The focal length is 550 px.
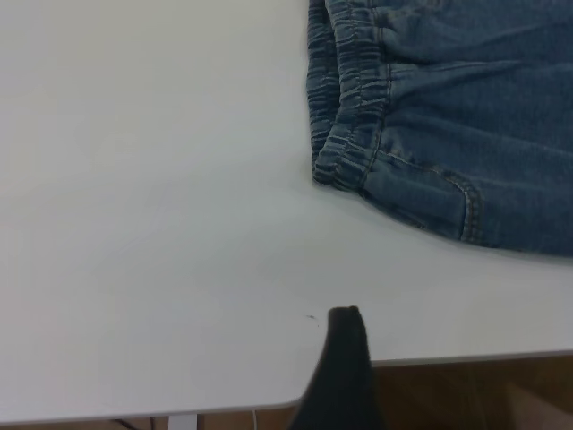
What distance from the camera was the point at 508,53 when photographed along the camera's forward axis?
477mm

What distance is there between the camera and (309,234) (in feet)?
1.425

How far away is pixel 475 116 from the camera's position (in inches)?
17.57

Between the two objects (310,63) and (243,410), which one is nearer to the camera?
(243,410)

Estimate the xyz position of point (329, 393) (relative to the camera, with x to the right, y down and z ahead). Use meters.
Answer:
(0.006, 0.028, 0.091)

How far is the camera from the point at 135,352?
388mm

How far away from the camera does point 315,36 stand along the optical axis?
518mm

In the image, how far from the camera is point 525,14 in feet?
1.641

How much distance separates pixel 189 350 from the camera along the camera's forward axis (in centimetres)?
38.8

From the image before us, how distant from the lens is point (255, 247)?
43.0 cm

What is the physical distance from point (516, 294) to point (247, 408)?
0.207 m

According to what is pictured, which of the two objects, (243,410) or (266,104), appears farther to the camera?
(266,104)

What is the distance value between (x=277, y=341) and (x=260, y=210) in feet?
0.368

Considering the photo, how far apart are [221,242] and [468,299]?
0.191 meters

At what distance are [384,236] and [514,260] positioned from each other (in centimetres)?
9.7

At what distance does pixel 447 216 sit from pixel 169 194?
224mm

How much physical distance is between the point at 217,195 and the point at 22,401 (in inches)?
8.03

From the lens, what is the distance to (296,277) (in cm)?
41.5

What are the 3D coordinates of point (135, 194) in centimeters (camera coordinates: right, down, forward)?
(-13.2, -2.2, 46.1)

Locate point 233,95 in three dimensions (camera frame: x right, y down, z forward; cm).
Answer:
(-5.6, -11.8, 51.5)
